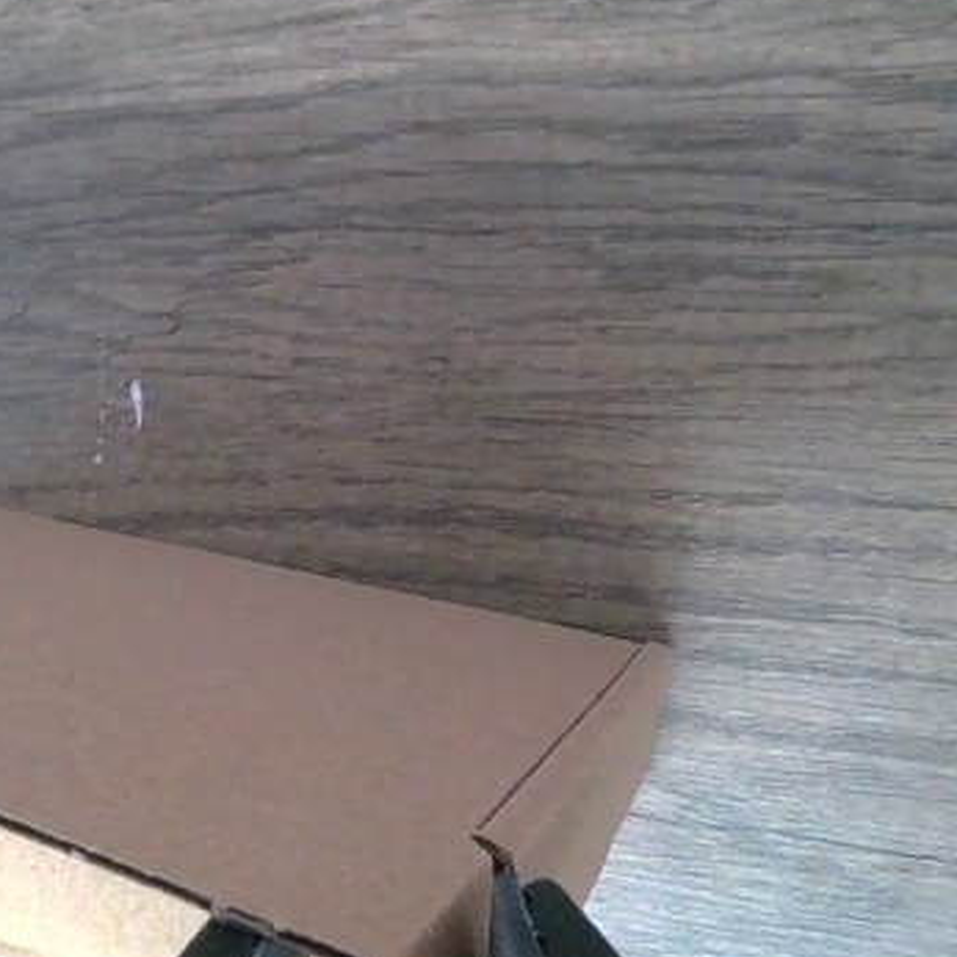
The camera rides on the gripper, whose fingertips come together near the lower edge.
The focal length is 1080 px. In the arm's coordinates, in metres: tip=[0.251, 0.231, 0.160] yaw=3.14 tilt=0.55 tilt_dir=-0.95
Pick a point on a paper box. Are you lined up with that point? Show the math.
Paper box: at (31, 737)
Going straight down, the gripper lands at: (397, 945)
Offset right in the picture ≈ -0.051 m
Offset up in the picture ≈ 0.013 m
Picture right, in the arm's axes = (cos(yaw), sin(yaw)) = (cos(3.14), sin(3.14)) = (-1.000, 0.002)
Picture up, in the arm's axes = (-sin(yaw), cos(yaw)) = (-0.002, -1.000)
Move = offset right * picture right + offset up * picture up = -0.051 * (-1.000, 0.002) + 0.013 * (-0.002, -1.000) = (0.051, -0.013) m
Goal = tip + move = (0.251, 0.231) + (0.051, -0.013) = (0.302, 0.218) m
Length of the move = sqrt(0.051^2 + (-0.013)^2) = 0.053 m
Lined up (within 0.02 m)? 0.053 >= 0.02, so no
